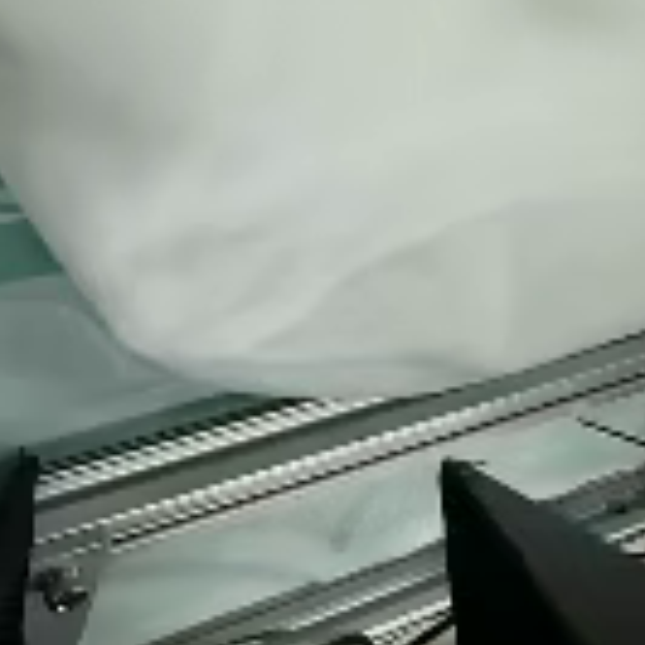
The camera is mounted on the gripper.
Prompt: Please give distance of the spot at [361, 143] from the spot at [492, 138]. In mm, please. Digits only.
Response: 31

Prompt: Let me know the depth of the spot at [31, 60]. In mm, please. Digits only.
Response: 153

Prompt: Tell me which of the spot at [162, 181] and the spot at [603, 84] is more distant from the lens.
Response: spot at [603, 84]

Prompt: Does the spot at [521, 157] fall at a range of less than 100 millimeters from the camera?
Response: No.

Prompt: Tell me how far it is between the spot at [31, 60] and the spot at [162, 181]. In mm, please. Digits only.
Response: 38

